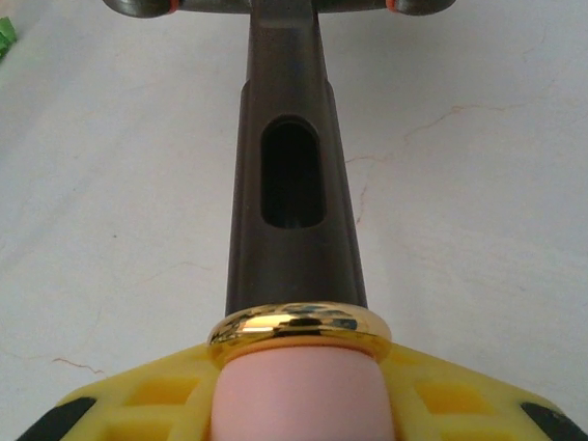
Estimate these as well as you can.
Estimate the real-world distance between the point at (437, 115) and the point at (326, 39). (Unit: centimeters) 9.1
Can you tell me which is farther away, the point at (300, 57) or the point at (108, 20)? point at (108, 20)
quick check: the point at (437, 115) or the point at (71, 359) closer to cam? point at (437, 115)
